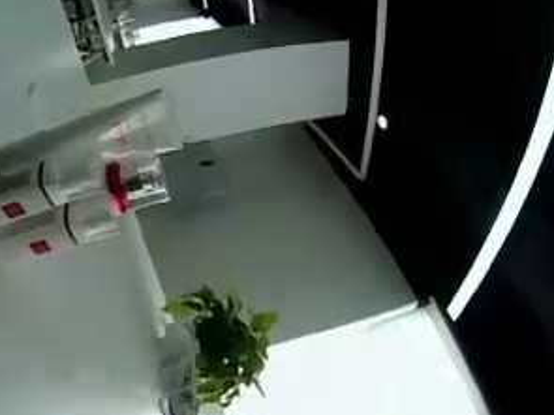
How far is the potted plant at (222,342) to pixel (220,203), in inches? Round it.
94

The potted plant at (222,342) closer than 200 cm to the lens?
Yes

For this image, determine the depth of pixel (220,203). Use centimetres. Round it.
344

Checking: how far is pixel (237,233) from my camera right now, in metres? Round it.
3.24

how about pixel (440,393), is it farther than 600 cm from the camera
No

